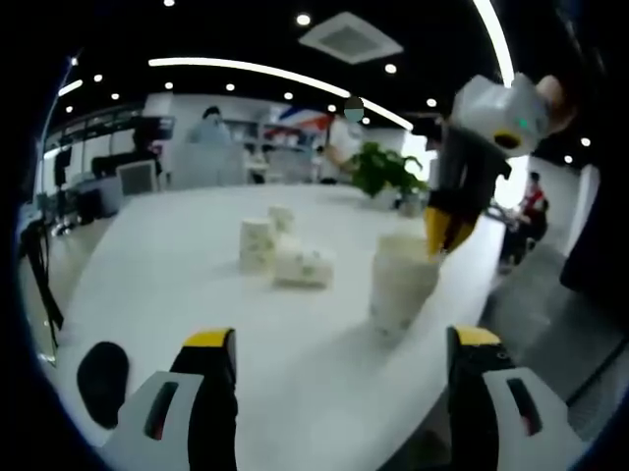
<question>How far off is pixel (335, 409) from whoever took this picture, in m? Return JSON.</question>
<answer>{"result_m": 0.136}</answer>
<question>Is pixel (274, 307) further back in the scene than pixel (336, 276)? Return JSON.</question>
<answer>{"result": false}</answer>
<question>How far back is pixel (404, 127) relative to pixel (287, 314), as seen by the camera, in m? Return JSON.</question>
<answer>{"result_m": 4.782}</answer>
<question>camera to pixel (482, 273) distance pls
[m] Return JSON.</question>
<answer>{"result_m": 0.433}</answer>
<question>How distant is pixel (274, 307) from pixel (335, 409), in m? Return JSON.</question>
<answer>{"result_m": 0.152}</answer>
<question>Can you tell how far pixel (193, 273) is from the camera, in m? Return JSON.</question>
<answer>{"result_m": 0.278}</answer>
